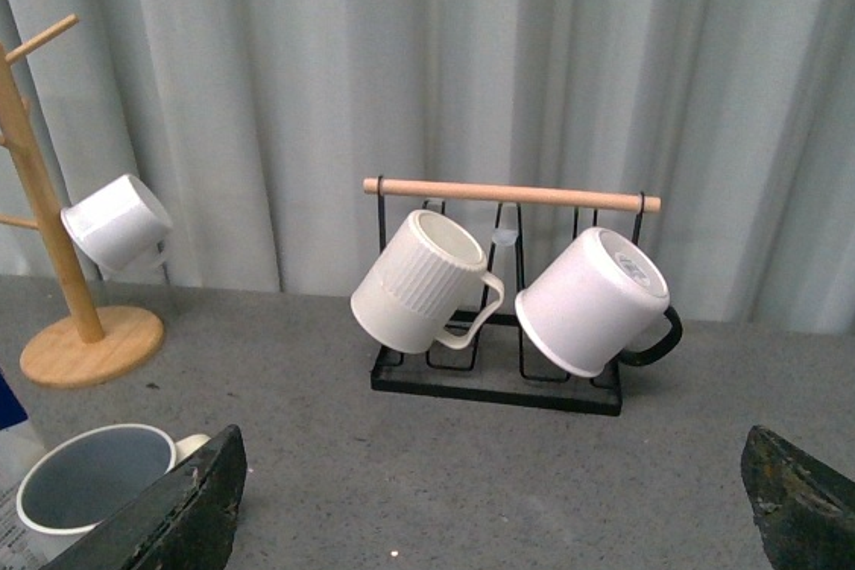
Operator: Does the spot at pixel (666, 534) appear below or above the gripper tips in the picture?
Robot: Below
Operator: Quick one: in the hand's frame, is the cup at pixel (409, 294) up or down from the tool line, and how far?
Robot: Down by 6.5 inches
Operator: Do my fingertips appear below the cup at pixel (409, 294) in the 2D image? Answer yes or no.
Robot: Yes
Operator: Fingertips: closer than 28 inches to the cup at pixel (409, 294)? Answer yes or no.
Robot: Yes
